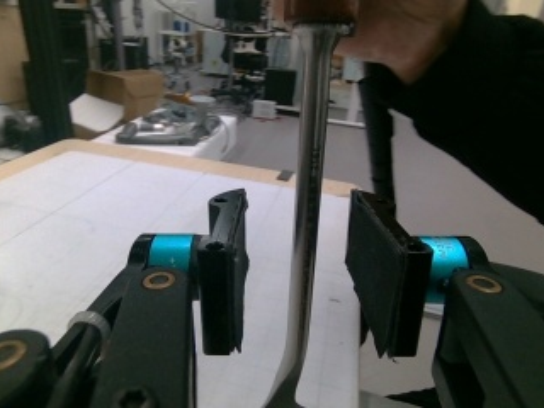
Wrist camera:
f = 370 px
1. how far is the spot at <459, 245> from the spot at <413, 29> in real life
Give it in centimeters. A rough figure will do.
Roughly 14 centimeters.
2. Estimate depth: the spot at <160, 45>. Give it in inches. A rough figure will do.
Roughly 186 inches.
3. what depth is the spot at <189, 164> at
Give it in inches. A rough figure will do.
Roughly 25 inches.
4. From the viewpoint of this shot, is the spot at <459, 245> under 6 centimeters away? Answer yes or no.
No.
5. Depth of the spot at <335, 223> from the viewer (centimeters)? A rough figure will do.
Roughly 49 centimeters.
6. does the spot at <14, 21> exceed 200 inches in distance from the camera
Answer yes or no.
No.
